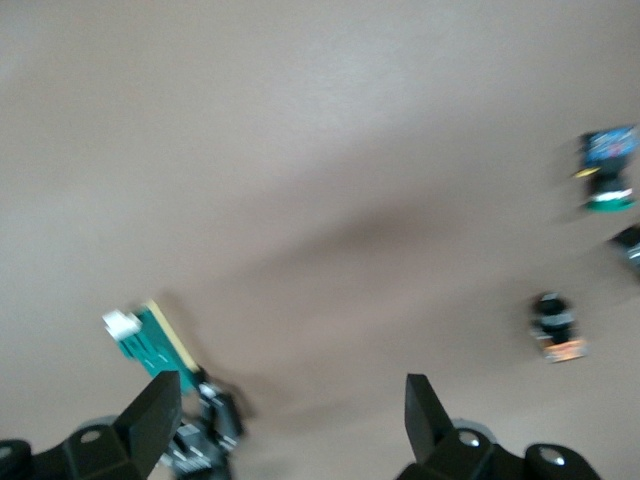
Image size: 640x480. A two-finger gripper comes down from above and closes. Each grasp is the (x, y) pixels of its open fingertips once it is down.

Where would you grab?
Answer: [[523, 331], [574, 317]]

